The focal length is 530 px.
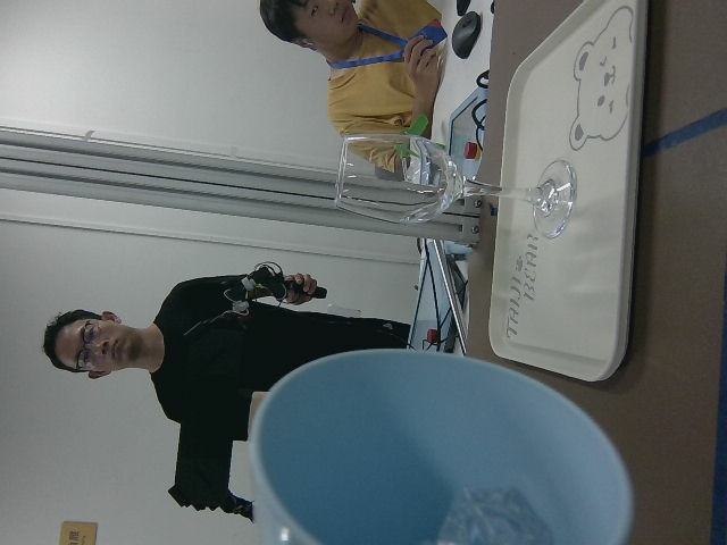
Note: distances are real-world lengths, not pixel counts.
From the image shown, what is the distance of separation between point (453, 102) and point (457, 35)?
14.0 centimetres

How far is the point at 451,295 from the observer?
0.96 m

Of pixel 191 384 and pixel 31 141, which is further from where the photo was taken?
pixel 191 384

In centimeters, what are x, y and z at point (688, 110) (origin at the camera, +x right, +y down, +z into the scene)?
(19.9, -10.1, 32.2)

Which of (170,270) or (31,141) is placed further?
(170,270)

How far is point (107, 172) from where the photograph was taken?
0.59 meters

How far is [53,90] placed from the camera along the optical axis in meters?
2.42

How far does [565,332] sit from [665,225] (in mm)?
130

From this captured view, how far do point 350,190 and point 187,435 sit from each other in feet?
3.07

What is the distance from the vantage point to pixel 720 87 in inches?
11.76

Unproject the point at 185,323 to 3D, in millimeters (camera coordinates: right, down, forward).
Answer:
(-563, 150, 1668)

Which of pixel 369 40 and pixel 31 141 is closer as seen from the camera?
pixel 31 141

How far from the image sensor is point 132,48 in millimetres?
2481

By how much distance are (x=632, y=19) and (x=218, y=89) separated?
2.42 meters

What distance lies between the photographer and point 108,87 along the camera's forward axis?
2453 millimetres

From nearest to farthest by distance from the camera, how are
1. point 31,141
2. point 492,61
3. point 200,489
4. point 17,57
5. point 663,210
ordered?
point 663,210 → point 31,141 → point 492,61 → point 200,489 → point 17,57

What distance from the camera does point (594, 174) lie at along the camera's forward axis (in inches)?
16.39

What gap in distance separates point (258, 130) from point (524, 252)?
2.23 metres

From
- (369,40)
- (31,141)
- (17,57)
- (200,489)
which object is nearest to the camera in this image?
(31,141)

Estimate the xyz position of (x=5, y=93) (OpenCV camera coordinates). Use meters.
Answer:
(-1.635, -0.829, 2.392)

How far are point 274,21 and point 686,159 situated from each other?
1390 mm

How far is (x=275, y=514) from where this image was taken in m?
0.14

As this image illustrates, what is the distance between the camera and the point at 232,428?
1.20 meters
